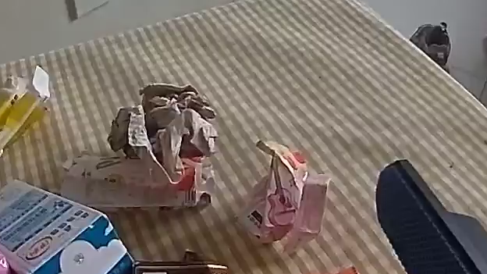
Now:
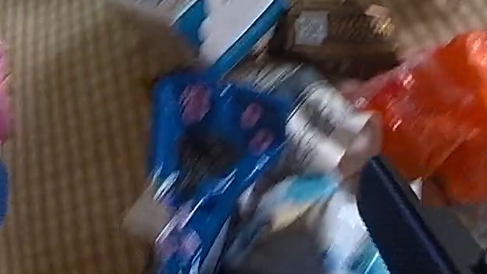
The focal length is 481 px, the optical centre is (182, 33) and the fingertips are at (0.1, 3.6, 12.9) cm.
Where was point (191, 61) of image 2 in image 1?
out of view
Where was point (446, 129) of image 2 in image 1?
out of view
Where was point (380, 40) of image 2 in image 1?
out of view
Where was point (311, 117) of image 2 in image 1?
out of view
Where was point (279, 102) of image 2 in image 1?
out of view
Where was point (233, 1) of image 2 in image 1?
[84, 260]
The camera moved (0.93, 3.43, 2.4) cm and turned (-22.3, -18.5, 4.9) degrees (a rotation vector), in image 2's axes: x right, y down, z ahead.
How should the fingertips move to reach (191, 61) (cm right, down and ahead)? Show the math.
Same point in image 1: out of view, so can't triangulate
Depth by eye ≈ 21.9 cm
Right of the camera = (x - centre x) · depth / focal length = (191 - 182) · 21.9 / 481 = 0.4 cm
Down from the camera = (y - centre y) · depth / focal length = (61 - 33) · 21.9 / 481 = 1.3 cm
Offset = (right, down, depth) - fingertips = (0.4, 1.3, 21.9) - (0.1, 3.6, 12.9) = (0.3, -2.3, 9.0) cm
Is that point where the fingertips would close? no
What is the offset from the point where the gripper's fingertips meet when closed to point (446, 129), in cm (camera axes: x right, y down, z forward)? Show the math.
Same point in image 1: out of view, so can't triangulate
Depth by eye ≈ 17.0 cm
Right of the camera ≈ 10.6 cm
Down from the camera ≈ 3.8 cm
Offset = (right, down, depth) - fingertips = (10.6, 3.8, 17.0) - (0.1, 3.6, 12.9) = (10.5, 0.2, 4.1) cm
Is that point where the fingertips would close? no
